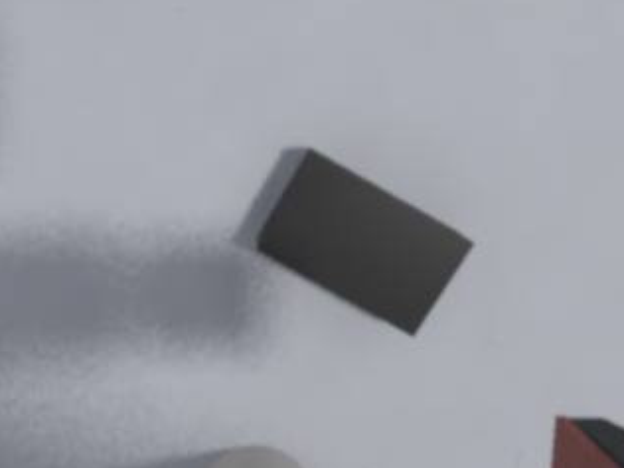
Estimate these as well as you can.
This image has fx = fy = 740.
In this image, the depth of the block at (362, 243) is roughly 178 mm.
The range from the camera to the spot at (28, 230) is 185 mm.
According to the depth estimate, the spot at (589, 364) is 204 mm from the camera.
